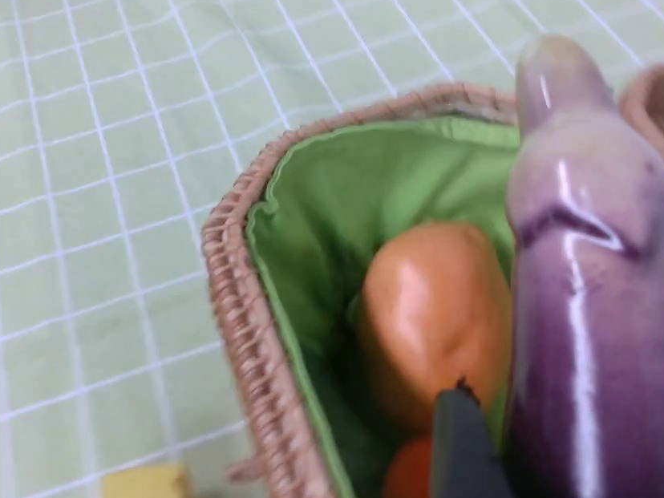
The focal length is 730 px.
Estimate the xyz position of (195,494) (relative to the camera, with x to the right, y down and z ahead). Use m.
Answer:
(-0.067, 0.120, 0.351)

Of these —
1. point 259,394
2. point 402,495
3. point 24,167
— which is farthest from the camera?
point 24,167

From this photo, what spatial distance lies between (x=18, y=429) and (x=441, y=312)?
0.786ft

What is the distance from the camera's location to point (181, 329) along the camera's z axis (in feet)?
1.358

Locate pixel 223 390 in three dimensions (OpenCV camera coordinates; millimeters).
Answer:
(-58, 76, 386)

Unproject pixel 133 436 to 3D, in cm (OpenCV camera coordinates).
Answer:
(-10.4, 9.8, 37.5)

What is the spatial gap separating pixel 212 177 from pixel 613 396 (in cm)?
41.6

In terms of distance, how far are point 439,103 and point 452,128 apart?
0.015m

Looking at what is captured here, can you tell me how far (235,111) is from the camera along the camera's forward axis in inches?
20.72

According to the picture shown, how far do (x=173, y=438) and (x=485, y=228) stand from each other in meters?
0.191

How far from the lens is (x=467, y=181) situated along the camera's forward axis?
30.8 cm

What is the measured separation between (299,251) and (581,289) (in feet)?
0.710

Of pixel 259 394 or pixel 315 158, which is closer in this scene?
pixel 259 394

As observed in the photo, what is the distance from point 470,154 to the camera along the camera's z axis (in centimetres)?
31.0

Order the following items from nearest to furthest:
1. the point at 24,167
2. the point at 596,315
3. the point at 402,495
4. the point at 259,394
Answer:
the point at 596,315
the point at 259,394
the point at 402,495
the point at 24,167

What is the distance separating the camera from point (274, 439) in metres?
0.233

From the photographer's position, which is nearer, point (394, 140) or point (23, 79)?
point (394, 140)

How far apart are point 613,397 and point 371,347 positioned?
0.223m

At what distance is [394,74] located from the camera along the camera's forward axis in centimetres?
53.2

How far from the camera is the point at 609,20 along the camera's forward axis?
542mm

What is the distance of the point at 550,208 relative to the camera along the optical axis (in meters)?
0.102

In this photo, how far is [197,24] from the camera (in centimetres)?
59.5
